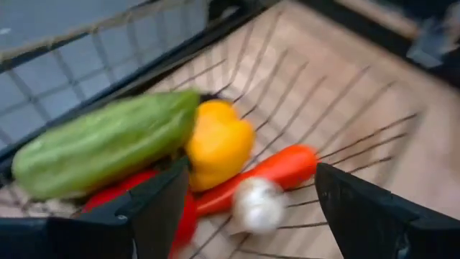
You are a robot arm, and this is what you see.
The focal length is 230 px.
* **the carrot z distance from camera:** 23.8 centimetres
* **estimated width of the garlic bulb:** 4.6 centimetres
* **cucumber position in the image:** (100, 144)
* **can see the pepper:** yes
